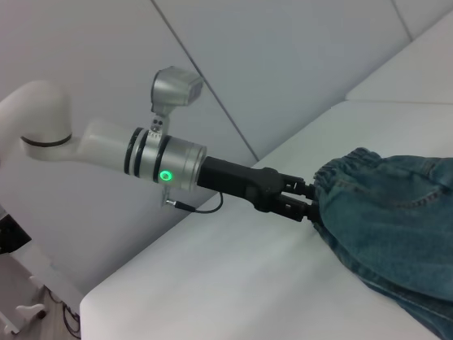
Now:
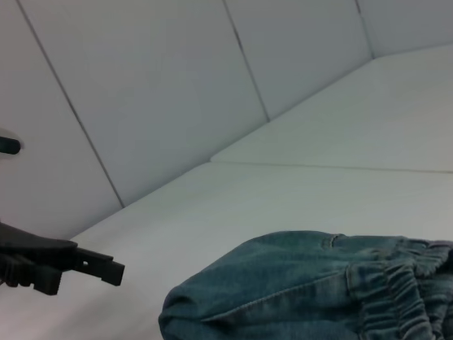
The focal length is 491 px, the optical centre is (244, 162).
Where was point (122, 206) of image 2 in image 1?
[256, 158]
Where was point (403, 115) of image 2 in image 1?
out of view
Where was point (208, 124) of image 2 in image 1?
[339, 57]
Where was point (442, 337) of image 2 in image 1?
out of view
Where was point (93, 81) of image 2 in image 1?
[211, 34]
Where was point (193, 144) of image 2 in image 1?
[325, 83]
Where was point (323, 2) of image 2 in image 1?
out of view
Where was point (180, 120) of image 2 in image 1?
[308, 59]
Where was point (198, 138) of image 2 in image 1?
[329, 76]
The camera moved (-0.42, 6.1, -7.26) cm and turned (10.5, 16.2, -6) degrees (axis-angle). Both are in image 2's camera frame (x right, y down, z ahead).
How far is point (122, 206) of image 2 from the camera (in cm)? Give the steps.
Match in image 1: (256, 158)
Lens distortion: small
Corrected for the turn = (256, 158) rotated by (-10.5, -16.2, 6) degrees = (109, 245)
Shift in y = 245 - 206 = 39 px
Pixels from centre = 245 - 162 = 83 px
Depth = (focal length · move down - pixels from centre · move ahead) / shift = (491 · 6.1 - 83 · (-7.26)) / 39 = (2995.1 - (-602.58)) / 39 = 3597.68 / 39 = 92.2 cm
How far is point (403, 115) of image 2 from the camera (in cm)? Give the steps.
Match in image 1: out of view, so can't triangulate
Depth by eye ≈ 80.5 cm
